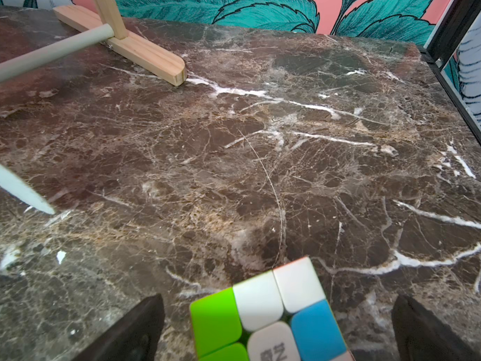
The colourful puzzle cube at pixel <271, 323> is located 0.6 centimeters from the end effector's fingertips.
